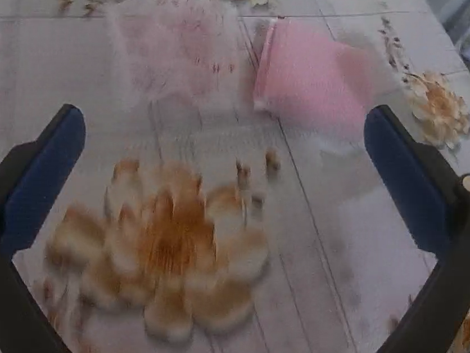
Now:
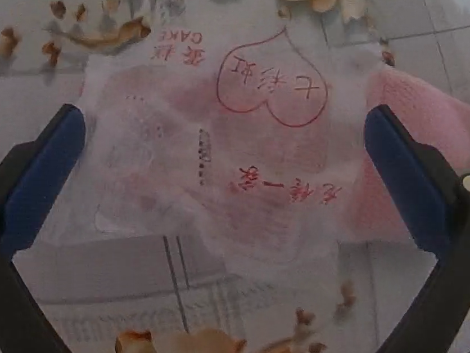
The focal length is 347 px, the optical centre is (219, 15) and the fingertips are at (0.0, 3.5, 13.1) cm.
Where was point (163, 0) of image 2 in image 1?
out of view
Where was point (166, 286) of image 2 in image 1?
[147, 130]
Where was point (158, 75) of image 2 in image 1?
[142, 14]
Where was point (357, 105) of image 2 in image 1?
[257, 40]
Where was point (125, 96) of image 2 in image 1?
[129, 26]
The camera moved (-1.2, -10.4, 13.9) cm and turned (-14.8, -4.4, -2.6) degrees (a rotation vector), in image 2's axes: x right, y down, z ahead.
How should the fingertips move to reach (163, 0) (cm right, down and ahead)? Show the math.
Same point in image 1: out of view, so can't triangulate
Depth by eye: about 17.6 cm
Right of the camera = (x - centre x) * depth / focal length = (163 - 219) * 17.6 / 347 = -2.8 cm
Down from the camera = (y - centre y) * depth / focal length = (0 - 15) * 17.6 / 347 = -0.8 cm
From the fingertips = (right, down, depth) - fingertips = (-2.8, -0.8, 17.6) - (0.0, 3.5, 13.1) = (-2.8, -4.3, 4.5) cm
Is that point where the fingertips would close? no
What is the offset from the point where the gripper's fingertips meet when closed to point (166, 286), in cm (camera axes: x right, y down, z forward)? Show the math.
Same point in image 1: (147, 130)
Lens distortion: too large to triangulate
Depth by eye: about 12.1 cm
Right of the camera: about -2.5 cm
Down from the camera: about 12.3 cm
From the fingertips = (right, down, depth) - fingertips = (-2.5, 12.3, 12.1) - (0.0, 3.5, 13.1) = (-2.5, 8.8, -1.0) cm
Is that point where the fingertips would close? no
